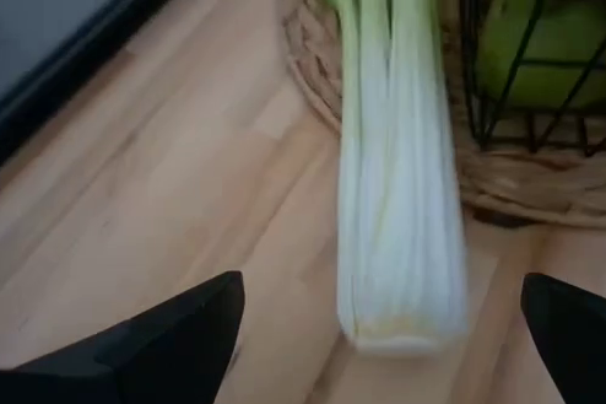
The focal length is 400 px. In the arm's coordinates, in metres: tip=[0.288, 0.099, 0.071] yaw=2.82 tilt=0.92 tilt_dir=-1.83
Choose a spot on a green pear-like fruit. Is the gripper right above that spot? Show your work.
Green pear-like fruit: pixel (574, 25)
Going straight down, the gripper lands at: (393, 347)
Offset right in the picture ≈ 0.075 m
Offset up in the picture ≈ 0.101 m
Picture right, in the arm's axes = (cos(yaw), sin(yaw)) = (cos(2.82), sin(2.82)) = (-0.949, 0.316)
Picture up, in the arm's axes = (-sin(yaw), cos(yaw)) = (-0.316, -0.949)
Move = offset right × picture right + offset up × picture up = 0.075 × (-0.949, 0.316) + 0.101 × (-0.316, -0.949) = (-0.103, -0.072) m
Target = tip + move = (0.288, 0.099) + (-0.103, -0.072) = (0.185, 0.027) m
Distance to move = √((-0.103)² + (-0.072)²) = 0.126 m
Lined up (within 0.02 m)? 0.126 ≥ 0.02, so no
